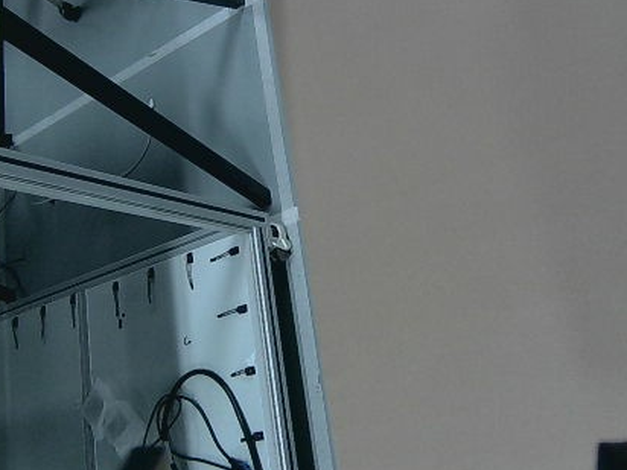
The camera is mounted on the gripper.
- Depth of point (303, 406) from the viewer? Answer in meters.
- Depth: 1.50 meters.
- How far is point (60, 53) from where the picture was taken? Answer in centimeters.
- I'd estimate 125 centimeters.
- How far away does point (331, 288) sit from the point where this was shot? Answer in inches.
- Looks like 22 inches.
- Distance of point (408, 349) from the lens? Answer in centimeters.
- Looks like 52 centimeters.
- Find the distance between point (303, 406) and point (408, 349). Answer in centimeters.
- Approximately 102 centimeters.
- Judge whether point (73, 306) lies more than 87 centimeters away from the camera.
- yes
